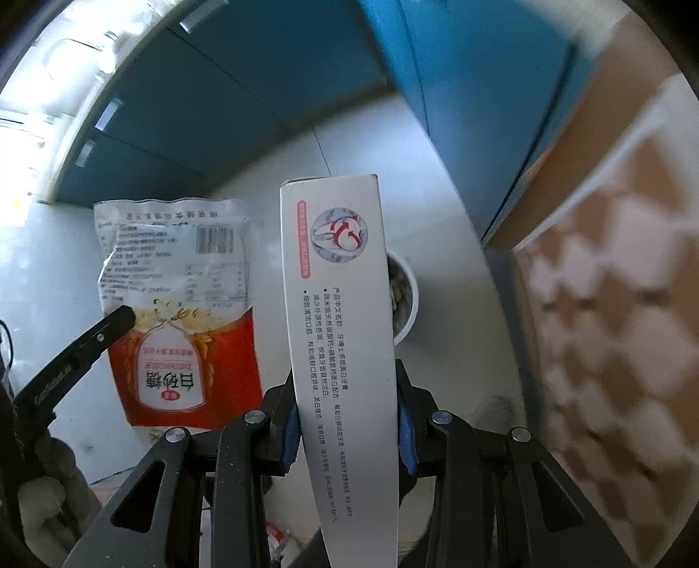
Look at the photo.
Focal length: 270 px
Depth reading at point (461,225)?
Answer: 28.5 inches
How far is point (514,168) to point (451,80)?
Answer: 6.4 inches
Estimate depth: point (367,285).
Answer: 3.4 inches
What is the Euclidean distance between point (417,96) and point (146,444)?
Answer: 29.7 inches
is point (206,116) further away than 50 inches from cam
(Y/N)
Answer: N
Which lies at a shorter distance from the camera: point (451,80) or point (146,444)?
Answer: Point (146,444)
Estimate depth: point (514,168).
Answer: 9.4 inches
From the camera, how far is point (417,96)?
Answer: 19.2 inches
